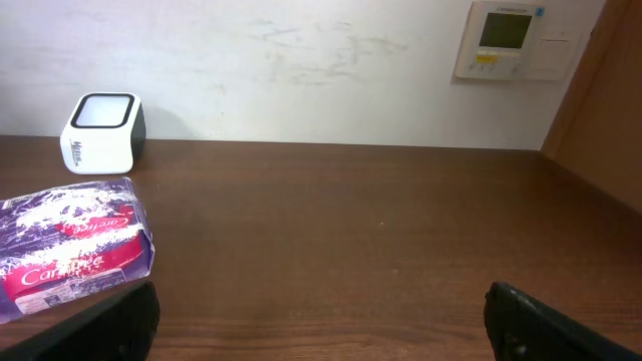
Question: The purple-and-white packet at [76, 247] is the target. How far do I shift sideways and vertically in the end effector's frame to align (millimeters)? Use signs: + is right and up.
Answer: -194, -85

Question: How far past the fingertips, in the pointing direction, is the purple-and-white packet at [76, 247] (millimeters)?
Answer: 138

